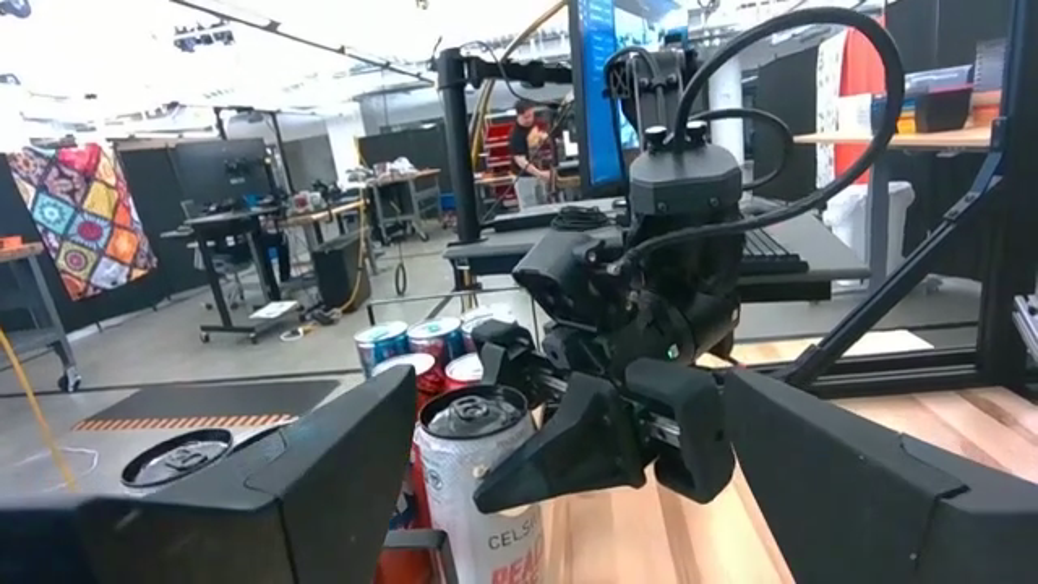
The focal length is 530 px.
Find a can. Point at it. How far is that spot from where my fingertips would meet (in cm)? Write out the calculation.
Where the fingertips would meet: at (572, 388), depth ~ 11.0 cm
Can: at (380, 341), depth ~ 50.3 cm
Ahead = object depth - fingertip depth = 50.3 - 11.0 = 39.3 cm
Right of the fingertips ~ -14.7 cm
Down from the fingertips ~ 2.4 cm
Distance = sqrt(ahead**2 + right**2 + down**2) = sqrt(39.3**2 + (-14.7)**2 + 2.4**2) = 42.0 cm
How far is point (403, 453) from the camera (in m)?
0.10
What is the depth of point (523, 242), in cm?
107.5
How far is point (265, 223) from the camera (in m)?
4.17
